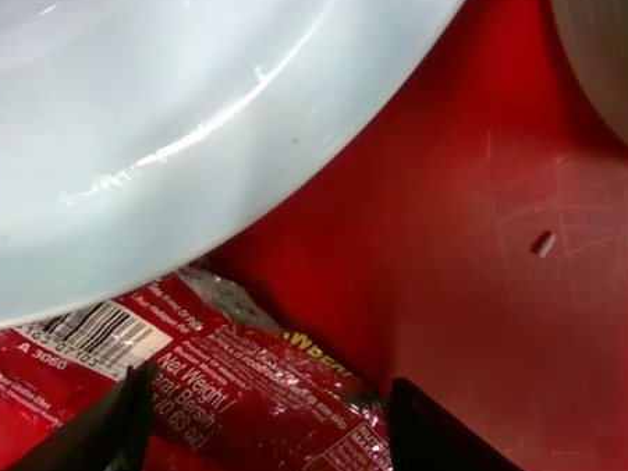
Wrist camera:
What's the distance from my viewpoint to the red wrapper seen at [238, 388]? A rough figure will do. 9 cm
Distance of the spot at [155, 63] from the lens? A rough figure will do. 7 cm
What's the depth of the red tray seen at [520, 241] in this frame? A rough figure will do. 10 cm
